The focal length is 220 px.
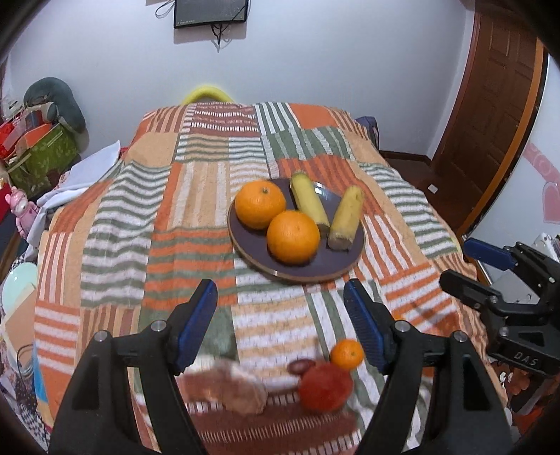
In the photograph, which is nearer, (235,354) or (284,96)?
(235,354)

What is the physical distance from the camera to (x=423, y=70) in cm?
112.2

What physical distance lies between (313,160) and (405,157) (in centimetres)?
186.6

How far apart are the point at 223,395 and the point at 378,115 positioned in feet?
6.047

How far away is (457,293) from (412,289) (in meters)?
0.167

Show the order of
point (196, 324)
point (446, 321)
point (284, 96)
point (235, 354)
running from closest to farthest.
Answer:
point (196, 324) < point (235, 354) < point (446, 321) < point (284, 96)

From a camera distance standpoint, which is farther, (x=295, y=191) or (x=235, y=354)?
(x=295, y=191)

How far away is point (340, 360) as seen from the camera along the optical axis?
17.2 cm

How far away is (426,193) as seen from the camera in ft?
4.887

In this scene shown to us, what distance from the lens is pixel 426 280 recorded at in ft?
0.881

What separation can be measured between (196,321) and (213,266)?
0.594 ft

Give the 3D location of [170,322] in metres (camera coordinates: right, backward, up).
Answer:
(-0.044, -0.075, -0.039)

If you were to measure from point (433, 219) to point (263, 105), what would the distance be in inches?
22.25

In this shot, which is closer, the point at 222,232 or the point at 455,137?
the point at 222,232

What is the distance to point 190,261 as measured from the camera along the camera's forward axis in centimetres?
25.1

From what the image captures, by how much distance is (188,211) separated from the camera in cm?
30.9

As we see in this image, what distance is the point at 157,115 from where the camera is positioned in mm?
497

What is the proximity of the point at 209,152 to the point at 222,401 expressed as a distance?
17.41 inches

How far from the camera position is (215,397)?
142 millimetres

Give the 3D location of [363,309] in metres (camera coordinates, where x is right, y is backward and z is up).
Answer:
(0.037, -0.086, -0.036)

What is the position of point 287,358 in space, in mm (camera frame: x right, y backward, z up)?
(7, -190, -130)

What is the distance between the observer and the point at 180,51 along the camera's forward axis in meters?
0.830

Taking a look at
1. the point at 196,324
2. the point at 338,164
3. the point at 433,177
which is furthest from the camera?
the point at 433,177
